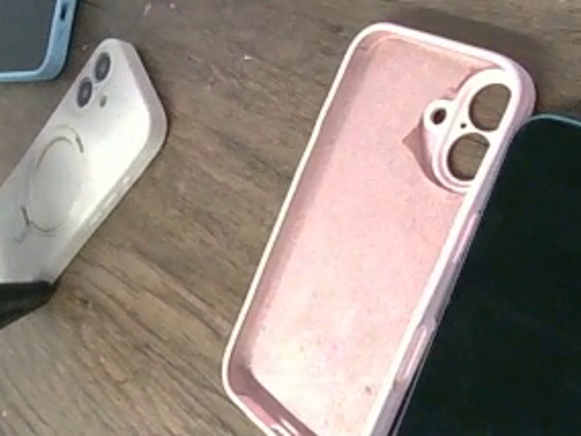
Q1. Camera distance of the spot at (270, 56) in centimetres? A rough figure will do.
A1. about 34 cm

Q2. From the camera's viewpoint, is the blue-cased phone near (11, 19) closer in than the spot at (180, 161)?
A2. no

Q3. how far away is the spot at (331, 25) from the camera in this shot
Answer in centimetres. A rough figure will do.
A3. about 32 cm

